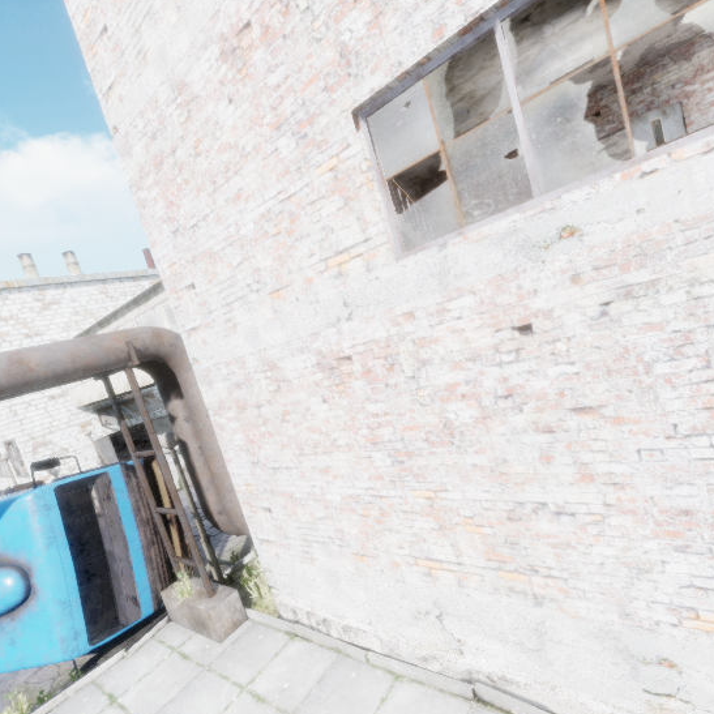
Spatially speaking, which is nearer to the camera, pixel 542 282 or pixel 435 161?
pixel 542 282

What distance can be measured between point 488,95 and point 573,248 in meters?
2.61

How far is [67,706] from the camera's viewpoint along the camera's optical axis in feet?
20.2

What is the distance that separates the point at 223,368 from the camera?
6047mm

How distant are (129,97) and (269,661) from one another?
819 centimetres

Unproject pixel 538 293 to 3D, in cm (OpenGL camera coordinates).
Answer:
(142, 49, -332)

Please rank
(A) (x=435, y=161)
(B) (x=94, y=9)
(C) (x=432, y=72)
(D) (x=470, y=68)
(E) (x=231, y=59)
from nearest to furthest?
(C) (x=432, y=72) < (D) (x=470, y=68) < (E) (x=231, y=59) < (B) (x=94, y=9) < (A) (x=435, y=161)

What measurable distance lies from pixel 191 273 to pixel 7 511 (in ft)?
16.5

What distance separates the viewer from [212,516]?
8118 mm

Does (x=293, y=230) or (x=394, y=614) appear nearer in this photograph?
(x=293, y=230)

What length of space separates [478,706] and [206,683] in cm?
393

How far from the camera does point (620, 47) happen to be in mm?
8315

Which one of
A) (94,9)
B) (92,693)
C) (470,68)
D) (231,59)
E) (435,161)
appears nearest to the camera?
(470,68)

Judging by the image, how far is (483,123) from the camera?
9909 millimetres

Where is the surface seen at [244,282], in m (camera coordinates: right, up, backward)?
(-1.43, 0.93, -5.33)

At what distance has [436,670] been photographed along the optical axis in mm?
4946

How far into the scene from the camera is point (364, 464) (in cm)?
484

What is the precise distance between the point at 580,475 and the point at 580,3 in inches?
152

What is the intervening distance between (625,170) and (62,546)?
8880 millimetres

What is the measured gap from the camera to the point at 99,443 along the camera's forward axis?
71.6 feet

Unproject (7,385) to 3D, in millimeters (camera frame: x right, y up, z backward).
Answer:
(-4581, -389, -5398)

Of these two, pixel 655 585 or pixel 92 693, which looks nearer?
pixel 655 585

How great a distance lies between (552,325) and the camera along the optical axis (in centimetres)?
331
